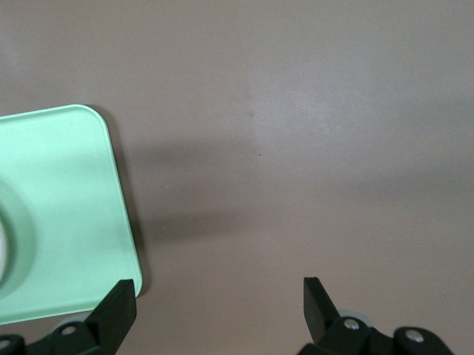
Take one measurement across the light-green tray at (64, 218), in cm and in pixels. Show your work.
True size ≈ 27.0 cm
Edge pixels: (40, 110), (72, 311)
Apparent size = √((72 - 40)² + (311 - 110)²) = 204 px
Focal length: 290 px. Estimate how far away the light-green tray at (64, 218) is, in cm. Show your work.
Distance = focal length · true size / apparent size = 290 · 27.0 / 204 = 38.4 cm
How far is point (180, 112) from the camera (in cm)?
35.1
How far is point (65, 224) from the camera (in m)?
0.370
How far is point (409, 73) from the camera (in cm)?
34.5
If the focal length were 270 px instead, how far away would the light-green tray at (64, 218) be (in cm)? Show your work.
Distance = focal length · true size / apparent size = 270 · 27.0 / 204 = 35.7 cm
